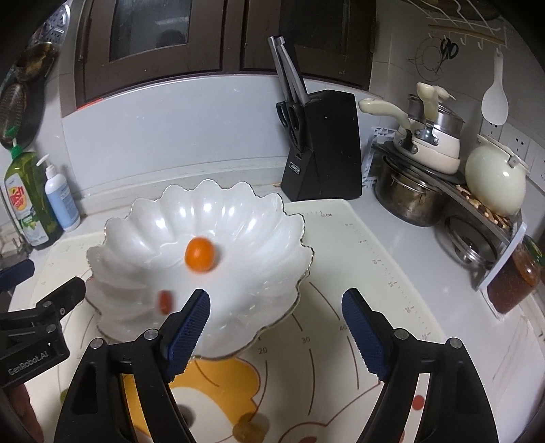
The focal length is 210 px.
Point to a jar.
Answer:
(515,279)

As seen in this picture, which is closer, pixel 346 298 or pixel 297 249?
pixel 346 298

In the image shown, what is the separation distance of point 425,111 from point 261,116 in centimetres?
33.1

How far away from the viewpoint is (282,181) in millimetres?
453

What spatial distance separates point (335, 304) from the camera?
0.819ft

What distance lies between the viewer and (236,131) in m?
0.39

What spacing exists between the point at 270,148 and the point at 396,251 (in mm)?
337

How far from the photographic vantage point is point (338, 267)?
0.30 meters

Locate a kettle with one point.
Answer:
[494,183]

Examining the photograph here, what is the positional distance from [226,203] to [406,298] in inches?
12.38

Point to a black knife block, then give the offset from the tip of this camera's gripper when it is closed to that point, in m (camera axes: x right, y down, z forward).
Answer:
(324, 150), offset (0.085, -0.186, 0.217)

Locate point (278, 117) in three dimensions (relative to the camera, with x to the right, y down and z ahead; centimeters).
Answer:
(0.6, -24.8, 39.7)

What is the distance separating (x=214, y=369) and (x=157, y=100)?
443 mm

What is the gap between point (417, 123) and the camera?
316mm

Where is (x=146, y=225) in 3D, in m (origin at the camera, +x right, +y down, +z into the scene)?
(-0.204, -0.014, 0.288)

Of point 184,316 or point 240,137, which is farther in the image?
point 240,137

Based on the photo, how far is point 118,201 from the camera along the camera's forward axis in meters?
0.37

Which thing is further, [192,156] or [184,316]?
[192,156]

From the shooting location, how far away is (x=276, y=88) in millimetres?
352

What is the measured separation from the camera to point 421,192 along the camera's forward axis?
0.35 metres
